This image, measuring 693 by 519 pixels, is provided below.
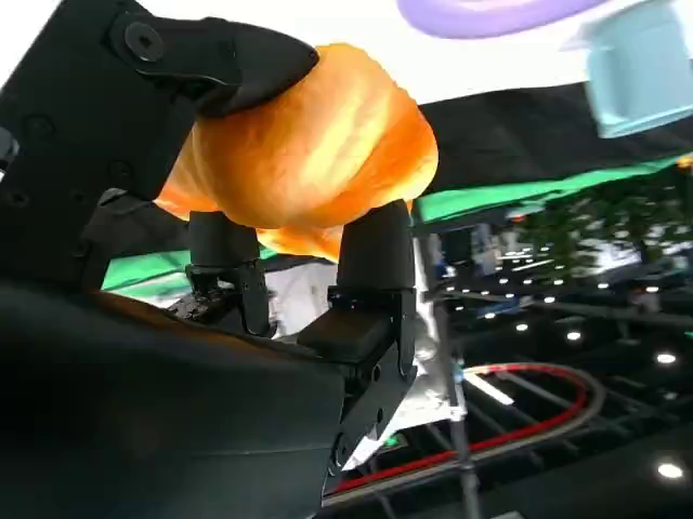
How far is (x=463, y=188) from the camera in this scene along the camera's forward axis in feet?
2.693

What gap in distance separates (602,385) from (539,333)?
1.094 metres

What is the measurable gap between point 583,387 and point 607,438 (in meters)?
0.951

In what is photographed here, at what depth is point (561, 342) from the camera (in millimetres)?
5291

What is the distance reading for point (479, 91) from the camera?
480 millimetres

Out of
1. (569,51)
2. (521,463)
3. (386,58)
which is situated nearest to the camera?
(386,58)

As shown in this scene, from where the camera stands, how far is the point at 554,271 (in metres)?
4.419

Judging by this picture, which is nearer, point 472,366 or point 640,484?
point 640,484

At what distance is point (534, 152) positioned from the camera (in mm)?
854

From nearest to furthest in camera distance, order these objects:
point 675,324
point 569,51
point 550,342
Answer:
point 569,51, point 675,324, point 550,342

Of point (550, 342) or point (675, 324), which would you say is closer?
point (675, 324)

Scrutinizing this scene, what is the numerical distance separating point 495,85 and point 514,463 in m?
4.155

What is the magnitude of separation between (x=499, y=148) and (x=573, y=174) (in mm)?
173

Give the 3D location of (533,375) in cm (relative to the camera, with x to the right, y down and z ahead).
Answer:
(227.2, 137.6, 515.2)

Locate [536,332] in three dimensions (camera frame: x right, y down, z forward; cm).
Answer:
(244.7, 89.6, 546.2)

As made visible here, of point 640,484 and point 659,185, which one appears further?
point 659,185

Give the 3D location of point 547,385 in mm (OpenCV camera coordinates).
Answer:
(2361, 1445, 4972)

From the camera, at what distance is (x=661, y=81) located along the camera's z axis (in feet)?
1.136

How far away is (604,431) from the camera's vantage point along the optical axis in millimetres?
3751

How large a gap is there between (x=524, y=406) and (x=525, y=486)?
5.605 feet

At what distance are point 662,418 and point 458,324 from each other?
8.973 feet

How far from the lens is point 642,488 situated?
3.007m

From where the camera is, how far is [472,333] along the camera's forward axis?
5.896 m
